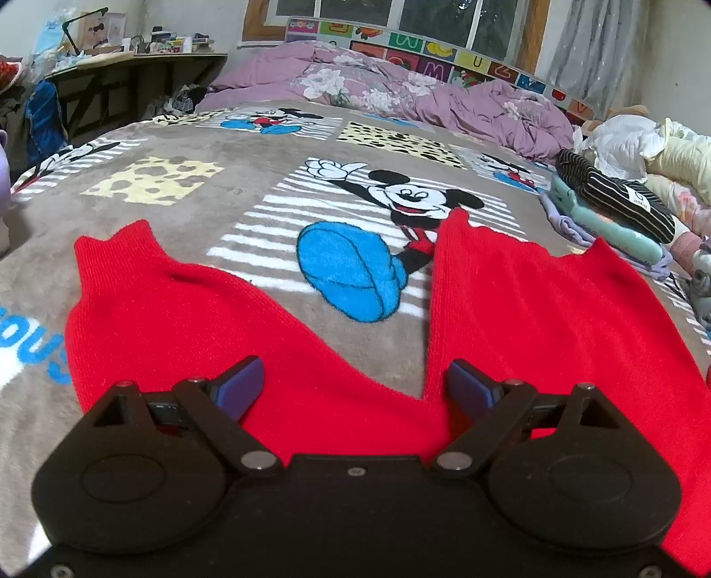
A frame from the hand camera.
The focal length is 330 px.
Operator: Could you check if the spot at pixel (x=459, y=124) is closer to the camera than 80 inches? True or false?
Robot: true
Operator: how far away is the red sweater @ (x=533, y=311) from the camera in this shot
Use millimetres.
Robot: The estimated depth of the red sweater @ (x=533, y=311) from the camera is 218 millimetres.
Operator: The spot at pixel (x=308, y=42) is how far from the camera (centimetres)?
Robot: From where the picture was taken, the spot at pixel (x=308, y=42) is about 122.1 centimetres away.
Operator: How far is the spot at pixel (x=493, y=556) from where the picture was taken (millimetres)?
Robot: The range from the camera to the spot at pixel (x=493, y=556) is 36 millimetres.
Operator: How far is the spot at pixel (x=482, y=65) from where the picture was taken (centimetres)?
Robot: From where the picture was taken, the spot at pixel (x=482, y=65) is about 129.6 centimetres away.
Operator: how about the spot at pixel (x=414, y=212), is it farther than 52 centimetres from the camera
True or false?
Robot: false
